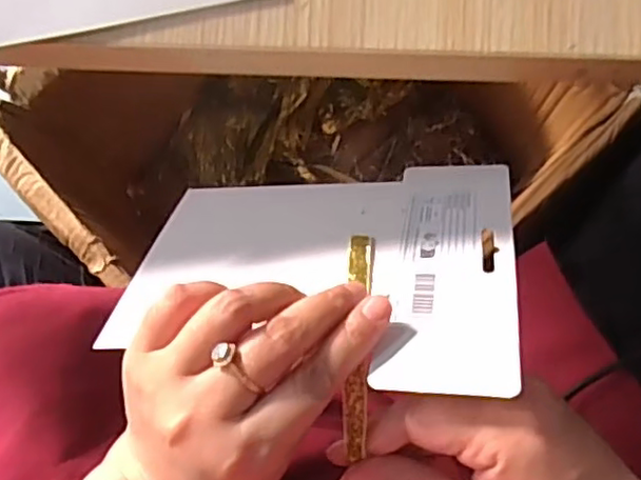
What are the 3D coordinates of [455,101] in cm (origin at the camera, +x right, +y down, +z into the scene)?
(19.5, -20.0, 100.2)

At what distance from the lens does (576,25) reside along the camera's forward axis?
0.284m

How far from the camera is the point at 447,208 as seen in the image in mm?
342

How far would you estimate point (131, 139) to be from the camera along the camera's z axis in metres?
0.983

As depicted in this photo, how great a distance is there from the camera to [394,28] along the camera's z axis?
0.949 feet

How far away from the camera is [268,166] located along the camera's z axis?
982 mm

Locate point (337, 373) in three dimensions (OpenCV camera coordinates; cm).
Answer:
(0.6, 5.0, 25.7)

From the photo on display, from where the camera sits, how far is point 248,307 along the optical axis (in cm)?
25.4

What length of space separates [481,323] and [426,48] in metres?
0.115

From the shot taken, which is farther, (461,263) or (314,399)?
(461,263)

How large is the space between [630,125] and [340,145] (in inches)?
18.74

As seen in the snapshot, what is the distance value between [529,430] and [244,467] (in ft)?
0.342

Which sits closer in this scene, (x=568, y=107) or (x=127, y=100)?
(x=568, y=107)

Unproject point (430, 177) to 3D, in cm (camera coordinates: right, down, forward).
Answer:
(5.9, -3.4, 37.2)

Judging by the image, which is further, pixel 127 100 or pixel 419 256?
pixel 127 100

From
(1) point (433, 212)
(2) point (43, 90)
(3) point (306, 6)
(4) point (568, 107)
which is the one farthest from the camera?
(4) point (568, 107)

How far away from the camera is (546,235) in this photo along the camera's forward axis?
55.2cm

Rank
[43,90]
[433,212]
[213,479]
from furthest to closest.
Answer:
1. [43,90]
2. [433,212]
3. [213,479]

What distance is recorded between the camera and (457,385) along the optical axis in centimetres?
25.4

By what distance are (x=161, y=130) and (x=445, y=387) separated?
814 mm

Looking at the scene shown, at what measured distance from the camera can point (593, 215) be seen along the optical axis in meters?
0.538

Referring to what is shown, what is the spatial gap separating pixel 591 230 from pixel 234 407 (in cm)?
37.5

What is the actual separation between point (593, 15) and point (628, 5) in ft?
0.048
